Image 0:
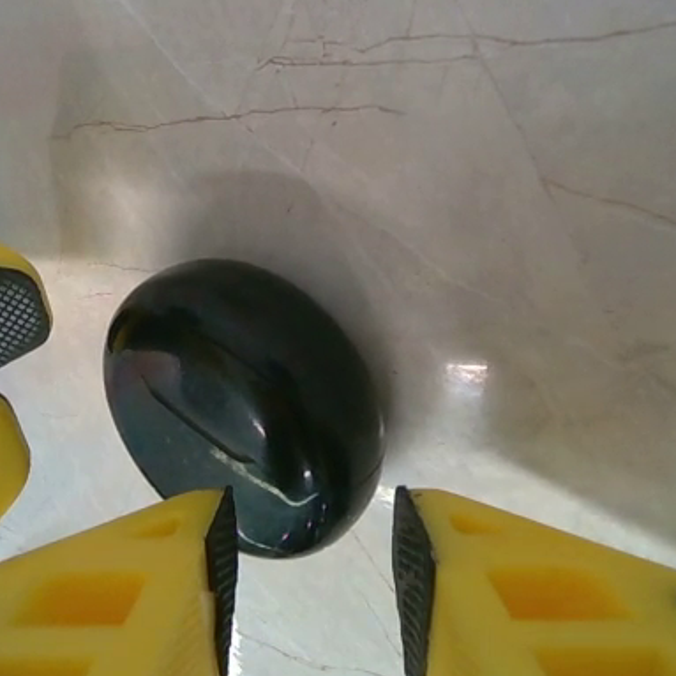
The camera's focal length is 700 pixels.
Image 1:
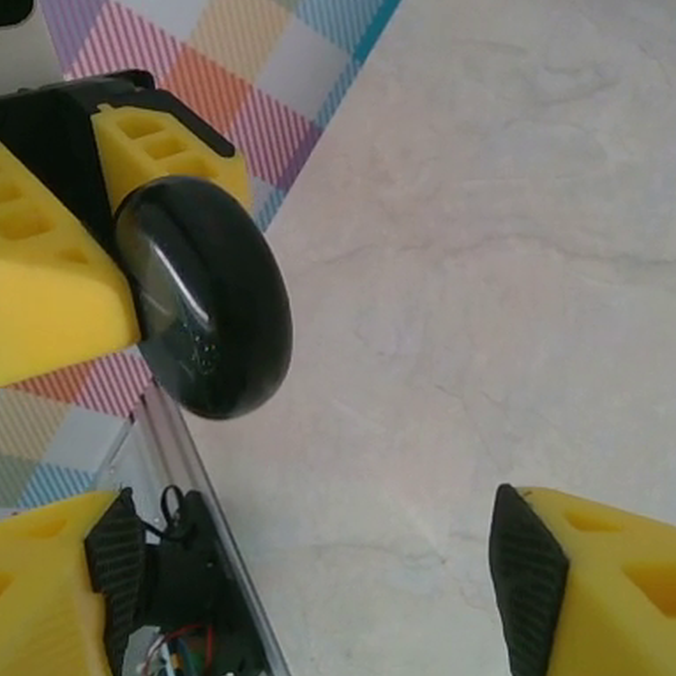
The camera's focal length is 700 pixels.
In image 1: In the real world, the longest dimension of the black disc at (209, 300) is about 4.6 centimetres.
